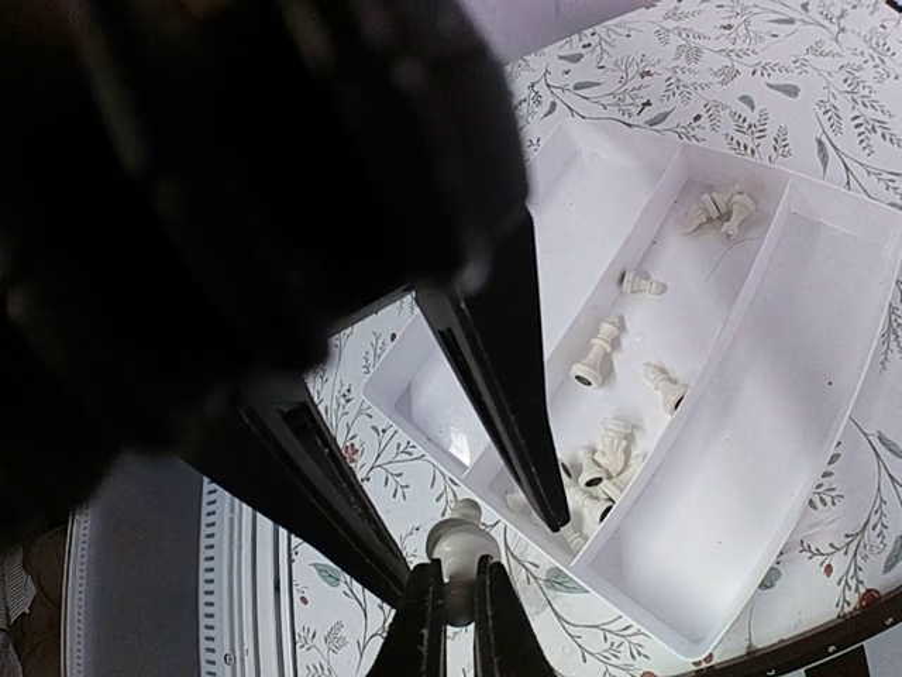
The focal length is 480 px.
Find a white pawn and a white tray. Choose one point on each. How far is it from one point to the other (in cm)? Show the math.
White pawn: pixel (587, 370), depth ≈ 26.9 cm
White tray: pixel (765, 320), depth ≈ 24.0 cm
Gap in the image plane ≈ 10.9 cm
Depth gap = 26.9 - 24.0 = 2.9 cm
Total distance = √(gap in the image plane² + depth gap²) = √(10.9² + 2.9²) = 11.3 cm
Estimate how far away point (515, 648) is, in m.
0.062
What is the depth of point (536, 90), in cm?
44.3
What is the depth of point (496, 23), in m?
0.502
